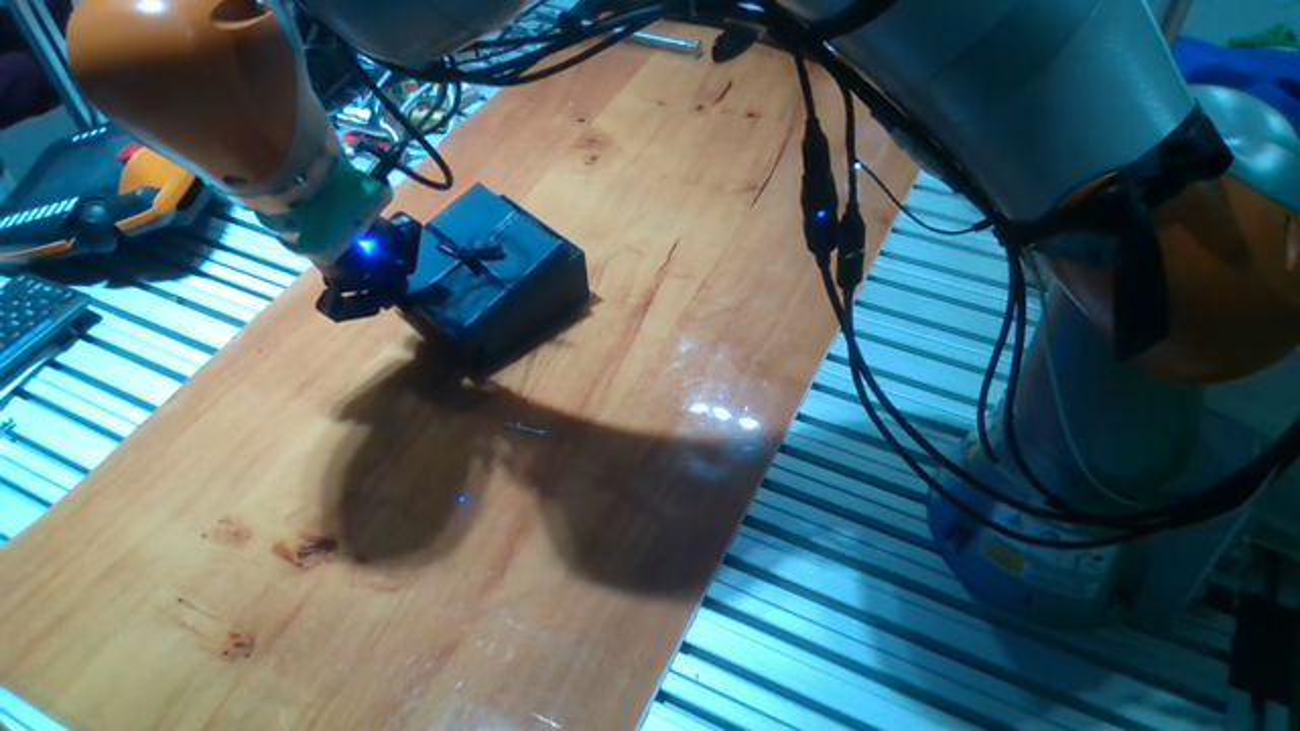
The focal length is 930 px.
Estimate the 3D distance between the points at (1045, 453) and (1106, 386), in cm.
6.3
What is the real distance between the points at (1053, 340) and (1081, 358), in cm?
2.4
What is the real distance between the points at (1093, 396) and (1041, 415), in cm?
3.7
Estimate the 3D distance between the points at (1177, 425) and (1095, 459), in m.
0.06
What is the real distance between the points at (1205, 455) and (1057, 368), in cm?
11.5
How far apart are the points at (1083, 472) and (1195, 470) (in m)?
0.07
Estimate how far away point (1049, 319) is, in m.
0.68
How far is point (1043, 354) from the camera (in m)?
0.68
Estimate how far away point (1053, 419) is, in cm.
67.2
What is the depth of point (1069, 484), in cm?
67.4
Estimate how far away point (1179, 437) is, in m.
0.65
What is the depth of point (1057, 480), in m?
0.68
